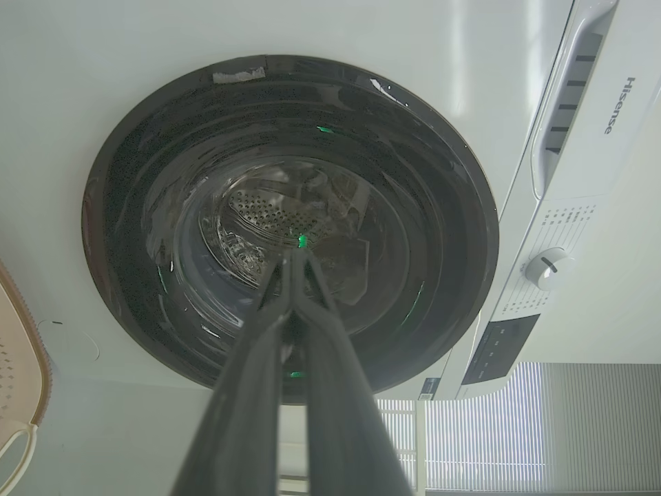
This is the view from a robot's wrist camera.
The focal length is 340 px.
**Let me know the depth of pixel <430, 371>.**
24.0 in

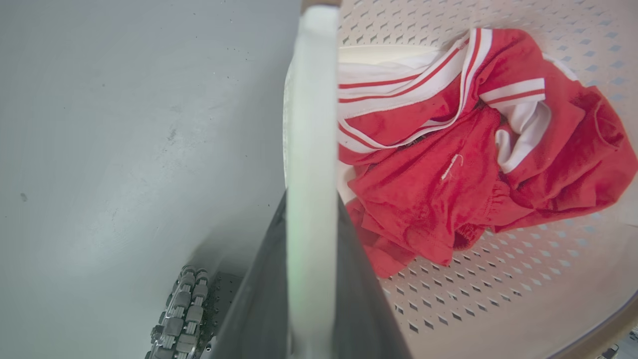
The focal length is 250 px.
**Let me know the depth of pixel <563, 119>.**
7.5 in

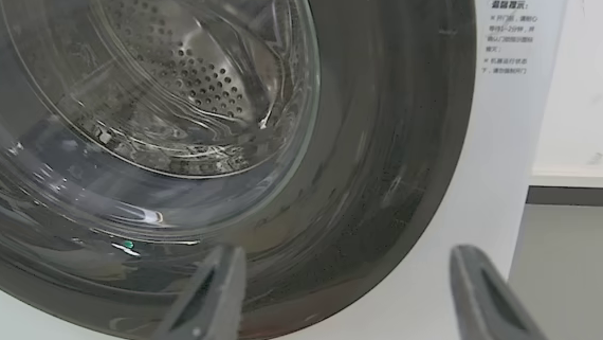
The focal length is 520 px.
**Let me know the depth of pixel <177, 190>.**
19.2 in

